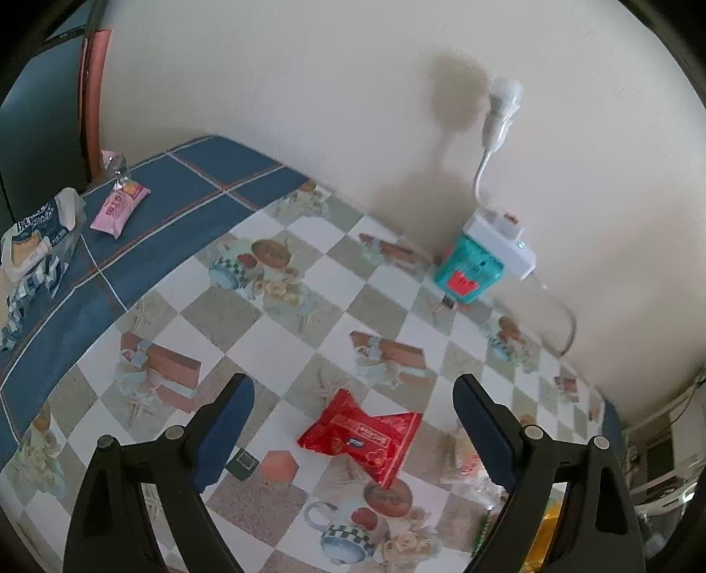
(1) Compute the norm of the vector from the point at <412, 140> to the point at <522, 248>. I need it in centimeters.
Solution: About 22.6 centimeters.
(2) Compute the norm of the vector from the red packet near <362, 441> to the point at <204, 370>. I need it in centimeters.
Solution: About 15.2 centimeters.
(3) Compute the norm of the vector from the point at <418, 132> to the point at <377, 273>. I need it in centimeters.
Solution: About 22.4 centimeters.
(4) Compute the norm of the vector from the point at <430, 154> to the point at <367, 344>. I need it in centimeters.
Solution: About 29.0 centimeters.
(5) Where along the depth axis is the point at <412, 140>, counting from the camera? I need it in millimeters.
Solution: About 347 millimeters.
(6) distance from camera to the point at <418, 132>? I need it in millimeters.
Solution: About 334 millimeters.
